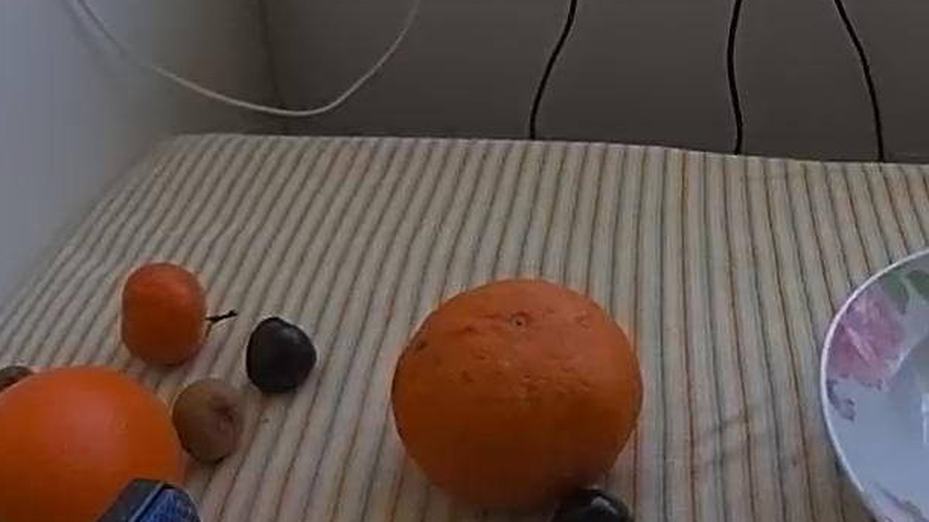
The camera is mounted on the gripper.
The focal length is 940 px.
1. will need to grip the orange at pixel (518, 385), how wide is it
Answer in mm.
around 72 millimetres
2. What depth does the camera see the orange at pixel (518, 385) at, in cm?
around 25.2 centimetres
